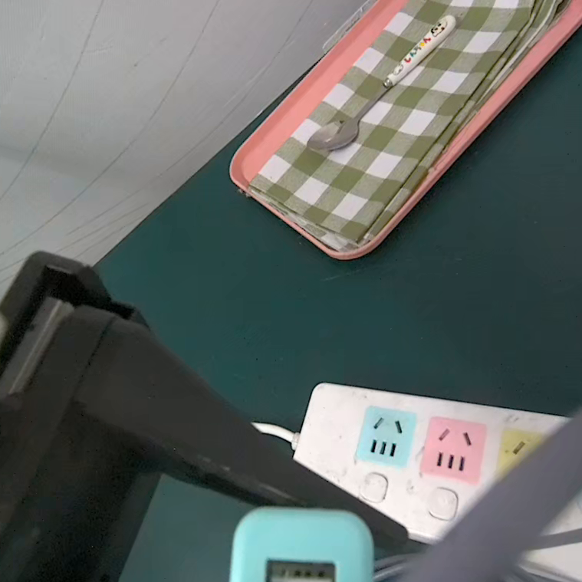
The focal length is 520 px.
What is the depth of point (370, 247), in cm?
43.0
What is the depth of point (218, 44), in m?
0.578
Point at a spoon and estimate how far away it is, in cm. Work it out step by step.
Location: (334, 136)
Edge pixels: (317, 151), (454, 27)
Span in pixels = √((454 - 317)² + (151 - 27)²) = 185 px
Real span ≈ 17.5 cm
Distance = focal length × real span / span in pixels = 520 × 17.5 / 185 = 49.2 cm
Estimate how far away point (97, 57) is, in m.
0.532
